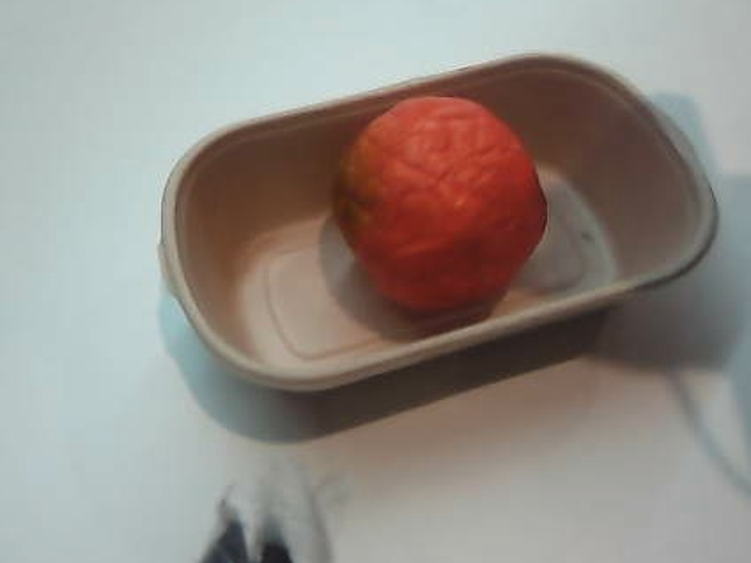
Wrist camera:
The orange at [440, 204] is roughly 6.9 centimeters across.
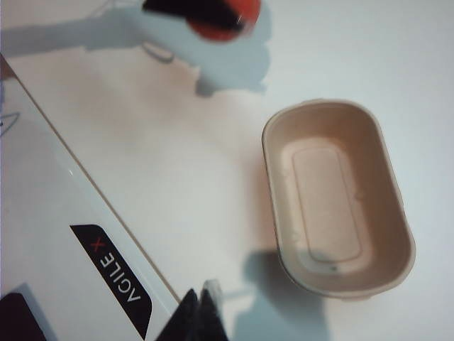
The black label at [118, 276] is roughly 2.9 centimeters across.
